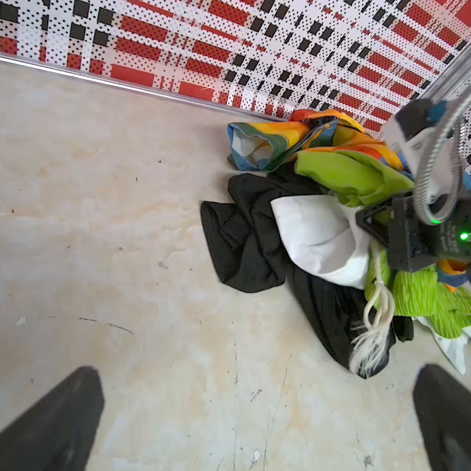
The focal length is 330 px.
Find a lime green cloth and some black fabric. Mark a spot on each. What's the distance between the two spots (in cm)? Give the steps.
Lime green cloth: at (350, 173), depth ≈ 43.9 cm
Black fabric: at (331, 303), depth ≈ 39.3 cm
Offset in the image plane ≈ 15.3 cm
Depth offset = 43.9 − 39.3 = 4.6 cm
Total distance = √(offset in the image plane² + depth offset²) = √(15.3² + 4.6²) = 16.0 cm
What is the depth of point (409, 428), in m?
0.38
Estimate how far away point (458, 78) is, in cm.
77.6
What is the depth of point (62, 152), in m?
0.38
